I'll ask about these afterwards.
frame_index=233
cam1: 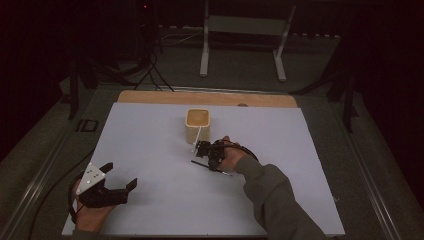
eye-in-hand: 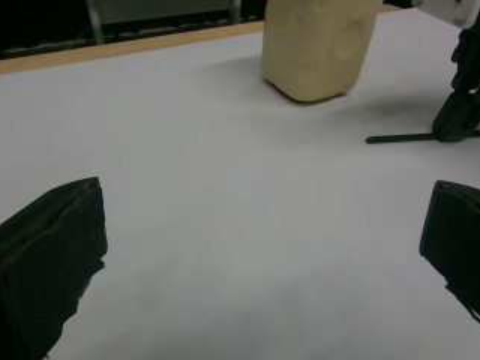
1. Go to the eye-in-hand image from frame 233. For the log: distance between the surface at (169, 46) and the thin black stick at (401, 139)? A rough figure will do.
roughly 34 centimeters
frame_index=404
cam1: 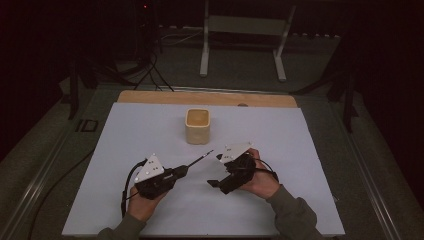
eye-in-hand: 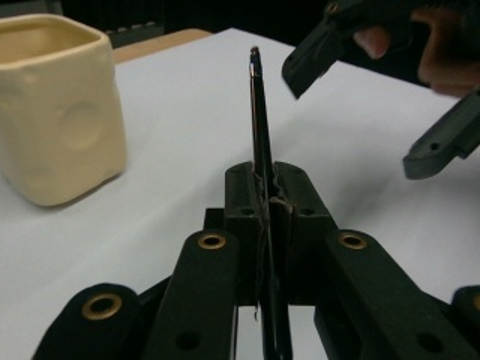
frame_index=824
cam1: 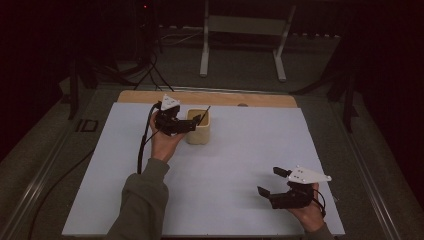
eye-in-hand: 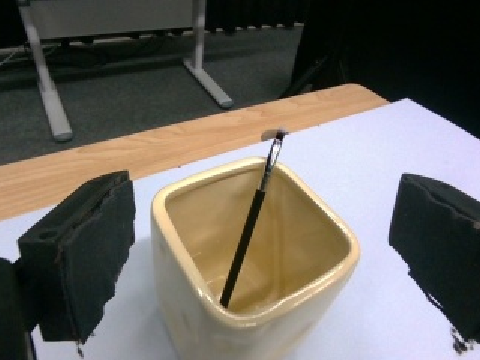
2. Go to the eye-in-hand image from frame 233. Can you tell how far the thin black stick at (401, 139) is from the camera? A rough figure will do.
I'd estimate 29 centimeters.
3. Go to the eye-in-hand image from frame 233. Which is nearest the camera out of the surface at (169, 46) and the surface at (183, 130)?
Going with the surface at (183, 130).
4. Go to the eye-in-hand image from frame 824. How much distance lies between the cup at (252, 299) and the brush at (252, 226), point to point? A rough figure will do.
My estimate is 8 centimeters.
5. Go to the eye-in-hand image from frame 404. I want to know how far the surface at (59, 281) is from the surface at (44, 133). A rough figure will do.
9 centimeters
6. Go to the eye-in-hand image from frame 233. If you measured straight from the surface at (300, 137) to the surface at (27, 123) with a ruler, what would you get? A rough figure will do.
That's roughly 24 centimeters.
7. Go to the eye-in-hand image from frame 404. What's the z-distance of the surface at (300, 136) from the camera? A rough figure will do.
About 35 centimeters.
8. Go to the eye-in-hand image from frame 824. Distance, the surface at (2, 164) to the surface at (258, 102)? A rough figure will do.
My estimate is 111 centimeters.
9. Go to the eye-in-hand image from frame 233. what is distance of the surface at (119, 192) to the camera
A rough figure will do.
Somewhere near 23 centimeters.
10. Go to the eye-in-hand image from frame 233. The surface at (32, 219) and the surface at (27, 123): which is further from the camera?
the surface at (27, 123)
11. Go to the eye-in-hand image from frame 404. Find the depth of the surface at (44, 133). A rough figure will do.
Somewhere near 20 centimeters.
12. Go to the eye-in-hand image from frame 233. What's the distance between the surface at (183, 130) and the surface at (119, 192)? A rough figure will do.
Roughly 9 centimeters.
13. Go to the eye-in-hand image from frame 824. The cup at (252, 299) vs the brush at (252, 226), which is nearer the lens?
Closer: the brush
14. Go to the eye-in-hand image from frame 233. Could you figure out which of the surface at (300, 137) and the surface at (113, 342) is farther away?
That's the surface at (300, 137).
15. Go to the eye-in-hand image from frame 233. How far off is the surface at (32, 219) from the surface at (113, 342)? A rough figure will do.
I'd say 11 centimeters.
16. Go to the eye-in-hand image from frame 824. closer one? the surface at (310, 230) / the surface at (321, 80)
The surface at (310, 230) is nearer the lens.
